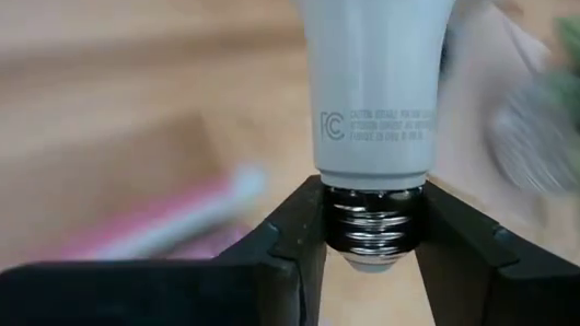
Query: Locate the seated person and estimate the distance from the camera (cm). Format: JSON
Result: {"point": null, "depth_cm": null}
Query: Any lightbulb in view? Format: JSON
Result: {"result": true}
